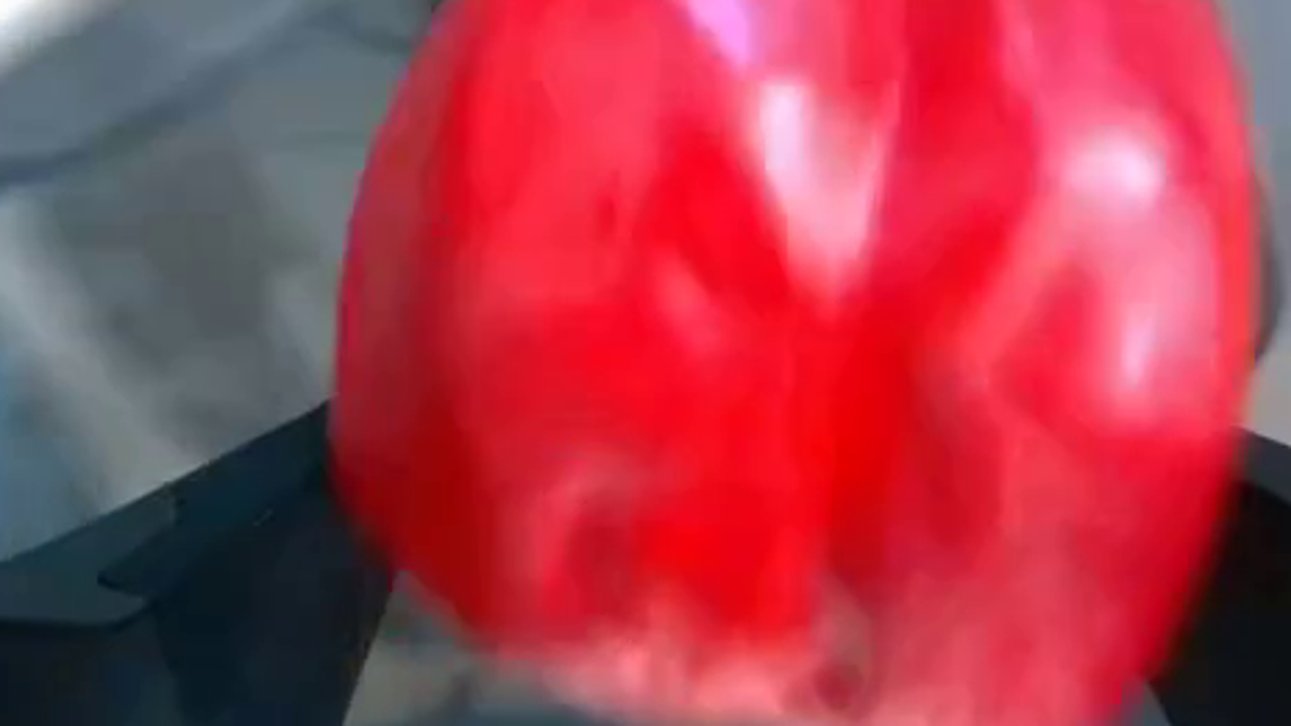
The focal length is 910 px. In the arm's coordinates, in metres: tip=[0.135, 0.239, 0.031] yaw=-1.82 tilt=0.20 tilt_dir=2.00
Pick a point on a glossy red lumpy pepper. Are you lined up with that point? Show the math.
Glossy red lumpy pepper: pixel (802, 282)
Spot straight below the gripper: (758, 422)
Gap right in the image ≈ 0.004 m
Gap up in the image ≈ 0.036 m
Image right, in the arm's axes = (cos(yaw), sin(yaw)) = (cos(-1.82), sin(-1.82)) = (-0.247, -0.969)
Image up, in the arm's axes = (-sin(yaw), cos(yaw)) = (0.969, -0.247)
Move = gap right * image right + gap up * image up = 0.004 * (-0.247, -0.969) + 0.036 * (0.969, -0.247) = (0.034, -0.013) m
Goal = tip + move = (0.135, 0.239) + (0.034, -0.013) = (0.169, 0.226) m
Length of the move = sqrt(0.034^2 + (-0.013)^2) = 0.036 m
Lined up (within 0.02 m)? 0.036 >= 0.02, so no
